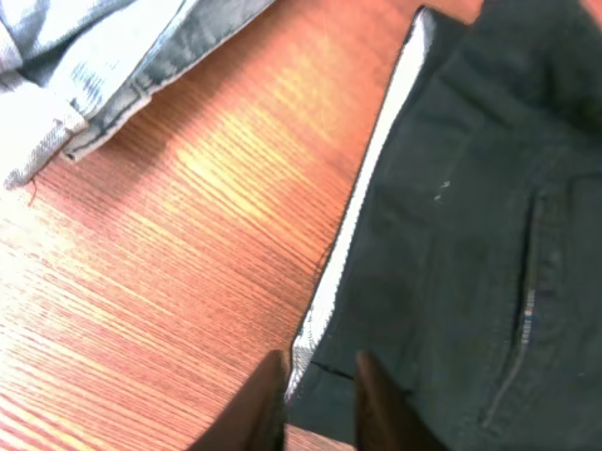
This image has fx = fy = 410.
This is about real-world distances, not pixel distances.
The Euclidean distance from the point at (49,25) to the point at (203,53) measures 2.4 inches.
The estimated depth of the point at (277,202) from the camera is 8.0 inches.
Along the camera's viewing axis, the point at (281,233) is 8.0 inches out.
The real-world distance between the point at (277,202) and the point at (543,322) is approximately 6.1 inches.
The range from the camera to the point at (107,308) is 7.4 inches.
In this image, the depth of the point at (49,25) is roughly 5.3 inches.
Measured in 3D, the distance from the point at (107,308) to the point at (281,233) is 3.4 inches.
